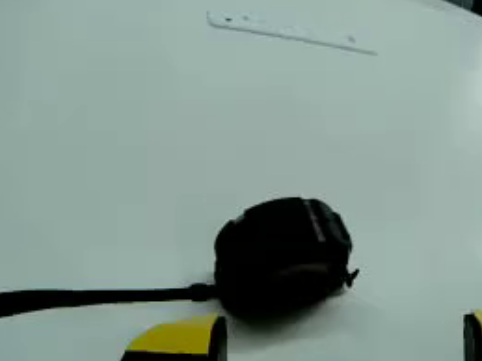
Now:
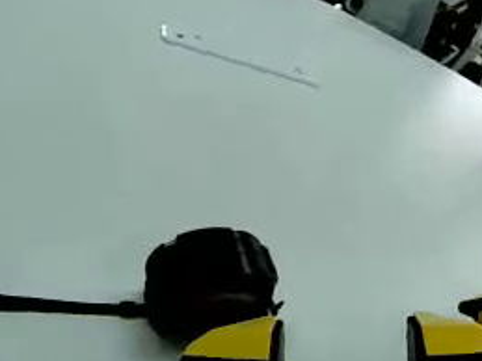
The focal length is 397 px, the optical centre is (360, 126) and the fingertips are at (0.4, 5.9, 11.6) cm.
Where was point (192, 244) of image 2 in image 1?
[262, 218]
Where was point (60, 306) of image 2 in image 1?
[128, 295]
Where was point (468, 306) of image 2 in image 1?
out of view
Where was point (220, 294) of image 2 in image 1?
[294, 267]
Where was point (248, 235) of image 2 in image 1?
[319, 203]
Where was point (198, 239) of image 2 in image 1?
[267, 211]
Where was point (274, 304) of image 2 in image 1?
[349, 273]
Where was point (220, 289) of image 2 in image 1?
[294, 261]
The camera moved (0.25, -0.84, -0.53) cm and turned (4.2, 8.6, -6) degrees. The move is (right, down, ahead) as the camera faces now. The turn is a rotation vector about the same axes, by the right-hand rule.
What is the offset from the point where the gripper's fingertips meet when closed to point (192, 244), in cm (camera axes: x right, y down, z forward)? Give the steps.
In image 1: (262, 218)
Lens distortion: too large to triangulate
Depth by eye ≈ 22.0 cm
Right of the camera ≈ -10.3 cm
Down from the camera ≈ 7.2 cm
Offset = (right, down, depth) − fingertips = (-10.3, 7.2, 22.0) − (0.4, 5.9, 11.6) = (-10.7, 1.3, 10.4) cm
Is that point where the fingertips would close? no
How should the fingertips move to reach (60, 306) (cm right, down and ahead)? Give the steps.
In image 1: (128, 295)
Lens distortion: too large to triangulate
Depth by eye ≈ 18.6 cm
Right of the camera ≈ -19.8 cm
Down from the camera ≈ 11.9 cm
Offset = (right, down, depth) − fingertips = (-19.8, 11.9, 18.6) − (0.4, 5.9, 11.6) = (-20.2, 6.0, 7.0) cm
Is that point where the fingertips would close? no
